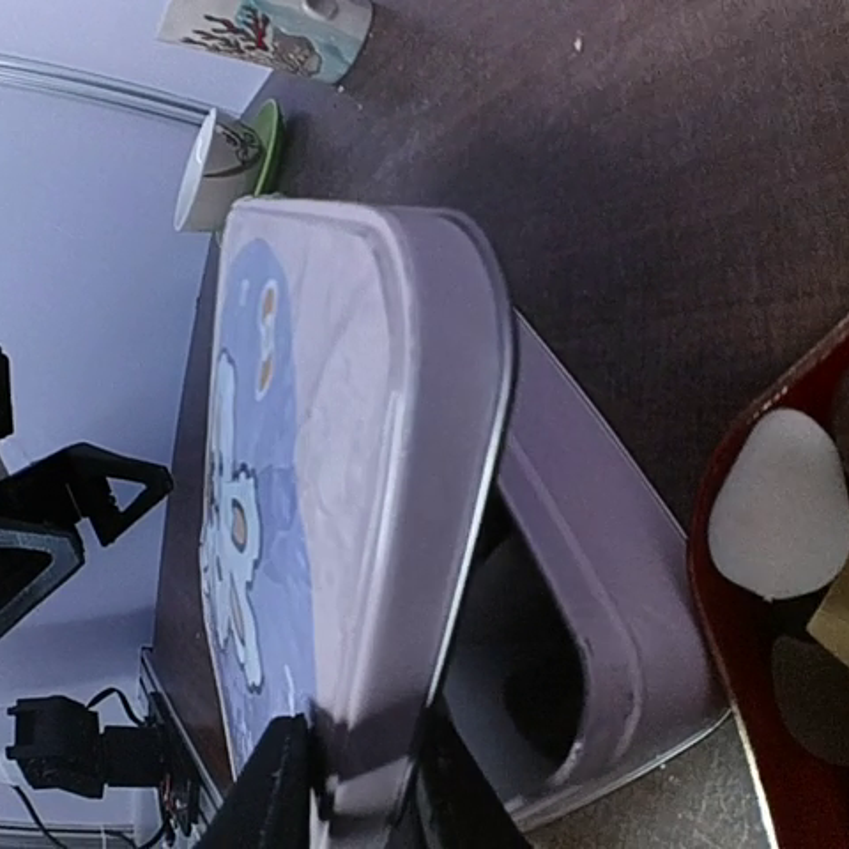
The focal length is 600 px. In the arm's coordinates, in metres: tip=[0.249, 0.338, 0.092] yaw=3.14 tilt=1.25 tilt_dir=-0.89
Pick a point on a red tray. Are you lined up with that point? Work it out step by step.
Red tray: at (816, 795)
Going straight down, the gripper lands at: (647, 696)
Error right in the image ≈ 0.048 m
Error up in the image ≈ -0.022 m
Image right, in the arm's axes = (cos(yaw), sin(yaw)) = (cos(3.14), sin(3.14)) = (-1.000, 0.002)
Image up, in the arm's axes = (-sin(yaw), cos(yaw)) = (-0.002, -1.000)
Move = error right × image right + error up × image up = 0.048 × (-1.000, 0.002) + (-0.022) × (-0.002, -1.000) = (-0.048, 0.022) m
Target = tip + move = (0.249, 0.338) + (-0.048, 0.022) = (0.201, 0.360) m
Length of the move = √((-0.048)² + 0.022²) = 0.053 m
Lined up (within 0.02 m)? 0.053 ≥ 0.02, so no
